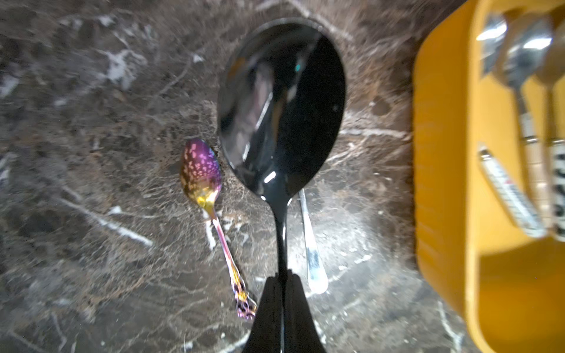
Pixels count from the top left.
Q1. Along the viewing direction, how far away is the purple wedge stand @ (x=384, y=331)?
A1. purple wedge stand not visible

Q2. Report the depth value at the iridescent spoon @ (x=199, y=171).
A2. 16.1 centimetres

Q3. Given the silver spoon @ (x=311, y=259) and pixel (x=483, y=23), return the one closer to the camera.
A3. pixel (x=483, y=23)

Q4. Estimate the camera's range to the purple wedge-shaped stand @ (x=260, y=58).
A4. not in the image

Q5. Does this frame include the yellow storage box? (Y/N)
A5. Y

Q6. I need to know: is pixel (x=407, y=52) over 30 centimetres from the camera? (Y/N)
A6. N

